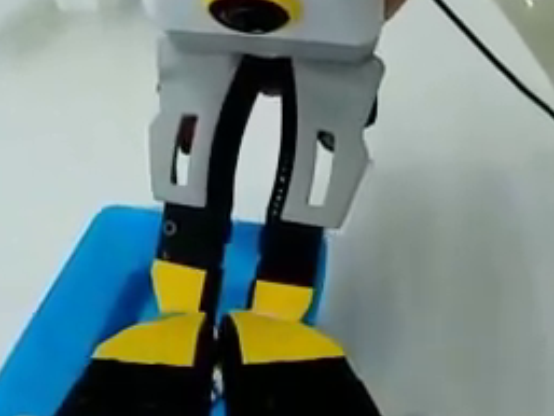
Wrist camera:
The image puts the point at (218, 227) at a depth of 6.6 inches.
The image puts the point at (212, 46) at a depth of 5.9 inches.
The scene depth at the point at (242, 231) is 9.1 inches.
